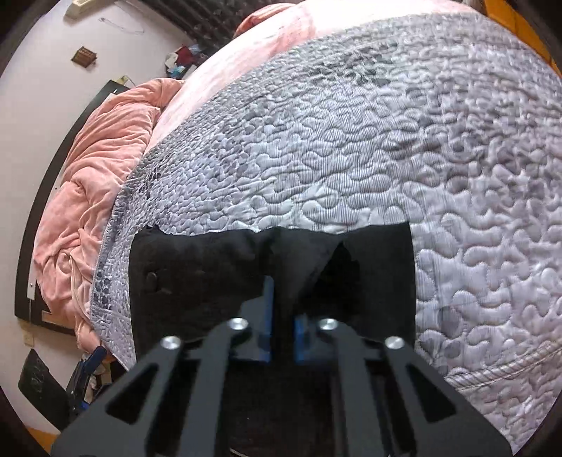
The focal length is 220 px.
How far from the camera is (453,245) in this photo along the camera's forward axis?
0.13m

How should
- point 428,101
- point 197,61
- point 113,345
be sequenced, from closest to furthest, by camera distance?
point 428,101
point 113,345
point 197,61

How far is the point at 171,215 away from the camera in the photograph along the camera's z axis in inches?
15.67

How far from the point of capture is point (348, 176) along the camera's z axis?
0.20 metres

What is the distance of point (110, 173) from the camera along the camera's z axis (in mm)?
636

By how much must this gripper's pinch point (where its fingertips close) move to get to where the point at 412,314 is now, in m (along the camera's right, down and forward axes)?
(0.093, 0.024, 0.000)

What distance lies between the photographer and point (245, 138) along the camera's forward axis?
335mm

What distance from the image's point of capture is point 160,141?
70.6 centimetres

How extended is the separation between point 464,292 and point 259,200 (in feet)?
0.77

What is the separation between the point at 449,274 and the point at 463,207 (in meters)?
0.06

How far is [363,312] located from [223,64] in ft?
3.18

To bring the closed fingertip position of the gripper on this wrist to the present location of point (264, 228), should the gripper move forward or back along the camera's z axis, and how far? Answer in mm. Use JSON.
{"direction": "forward", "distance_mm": 111}

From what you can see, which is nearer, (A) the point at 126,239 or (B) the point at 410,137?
(B) the point at 410,137

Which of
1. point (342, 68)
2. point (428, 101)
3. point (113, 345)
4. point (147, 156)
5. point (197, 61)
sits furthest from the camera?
point (197, 61)

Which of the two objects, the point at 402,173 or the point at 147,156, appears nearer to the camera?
the point at 402,173

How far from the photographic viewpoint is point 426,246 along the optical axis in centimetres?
14.7

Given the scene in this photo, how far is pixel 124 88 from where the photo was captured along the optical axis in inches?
46.81

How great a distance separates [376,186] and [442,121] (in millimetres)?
112

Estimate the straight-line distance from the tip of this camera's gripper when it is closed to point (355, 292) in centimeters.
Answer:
5.1

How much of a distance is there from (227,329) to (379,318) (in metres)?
0.10

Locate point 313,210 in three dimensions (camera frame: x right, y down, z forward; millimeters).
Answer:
(31, -20, 212)

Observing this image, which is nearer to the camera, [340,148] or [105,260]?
[340,148]

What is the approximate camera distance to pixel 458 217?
0.14 m

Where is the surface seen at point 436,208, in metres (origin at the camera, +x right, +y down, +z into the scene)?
(0.130, -0.019, 0.150)

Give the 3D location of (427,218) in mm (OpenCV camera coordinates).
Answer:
(122, -11, 152)

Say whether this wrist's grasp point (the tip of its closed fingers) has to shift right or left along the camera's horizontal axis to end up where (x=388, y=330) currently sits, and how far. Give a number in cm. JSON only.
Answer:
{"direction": "right", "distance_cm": 7.2}

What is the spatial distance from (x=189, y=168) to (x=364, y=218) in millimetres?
382
